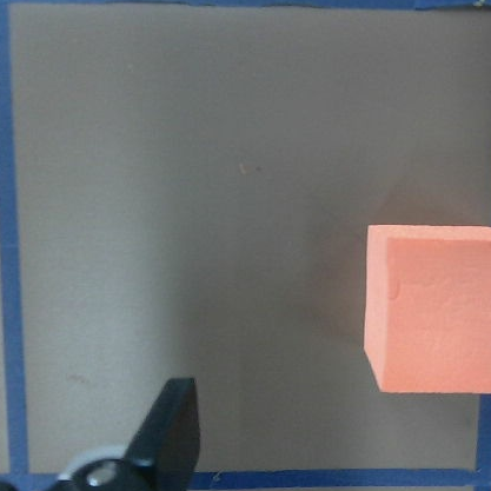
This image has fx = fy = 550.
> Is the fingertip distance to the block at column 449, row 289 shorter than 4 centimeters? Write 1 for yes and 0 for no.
0
